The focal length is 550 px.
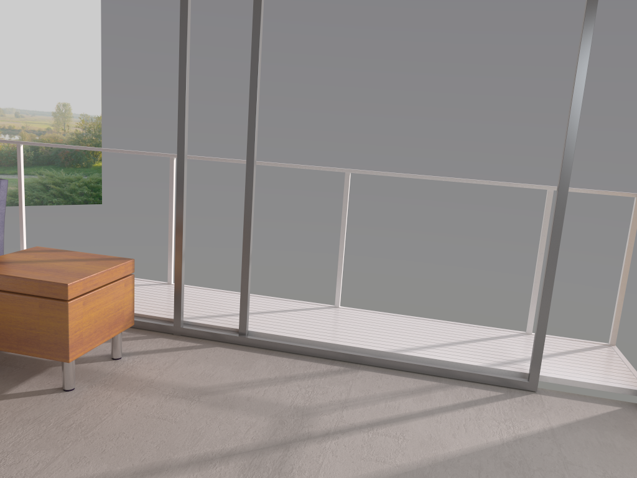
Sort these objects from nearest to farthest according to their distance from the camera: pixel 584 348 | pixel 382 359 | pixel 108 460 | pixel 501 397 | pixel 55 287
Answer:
pixel 108 460 → pixel 55 287 → pixel 501 397 → pixel 382 359 → pixel 584 348

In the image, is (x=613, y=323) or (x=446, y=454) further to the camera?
(x=613, y=323)

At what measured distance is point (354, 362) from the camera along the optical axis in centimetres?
325

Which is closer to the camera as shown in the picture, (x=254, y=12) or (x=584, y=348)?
(x=254, y=12)

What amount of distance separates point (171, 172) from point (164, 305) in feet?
3.34

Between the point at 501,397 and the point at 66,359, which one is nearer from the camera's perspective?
the point at 66,359

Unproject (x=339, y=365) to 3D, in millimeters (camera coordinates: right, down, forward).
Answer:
(122, 736, 3224)

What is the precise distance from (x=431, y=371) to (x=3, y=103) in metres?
21.9

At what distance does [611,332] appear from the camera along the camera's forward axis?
143 inches

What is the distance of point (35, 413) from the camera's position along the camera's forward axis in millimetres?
2477

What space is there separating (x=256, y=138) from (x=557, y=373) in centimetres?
219

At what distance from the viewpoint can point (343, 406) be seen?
274 centimetres

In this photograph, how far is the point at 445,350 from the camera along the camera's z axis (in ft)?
11.0

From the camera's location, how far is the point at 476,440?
251 centimetres

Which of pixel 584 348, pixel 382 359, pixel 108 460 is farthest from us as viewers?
pixel 584 348

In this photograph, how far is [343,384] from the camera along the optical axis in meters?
2.97

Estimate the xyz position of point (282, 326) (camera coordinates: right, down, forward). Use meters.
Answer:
(-0.23, 0.57, 3.57)

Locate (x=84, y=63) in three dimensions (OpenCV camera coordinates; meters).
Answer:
(-9.25, -6.92, 21.80)

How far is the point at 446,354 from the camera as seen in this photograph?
3298 mm

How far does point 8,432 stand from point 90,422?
318mm

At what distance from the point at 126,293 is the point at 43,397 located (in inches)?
25.8

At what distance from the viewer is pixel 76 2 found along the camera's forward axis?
2121 cm

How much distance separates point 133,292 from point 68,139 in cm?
2133
